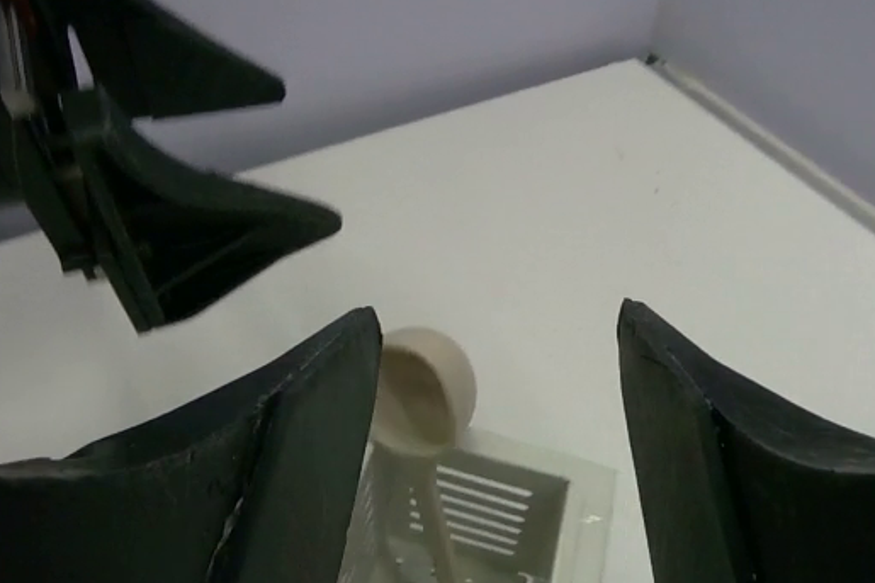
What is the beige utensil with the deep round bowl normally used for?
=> Scooping or serving liquids
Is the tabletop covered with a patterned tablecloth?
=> No, the tabletop is plain white.
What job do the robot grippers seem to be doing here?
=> Handling a ladle at a basket
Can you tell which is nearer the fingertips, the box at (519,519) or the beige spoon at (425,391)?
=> The beige spoon
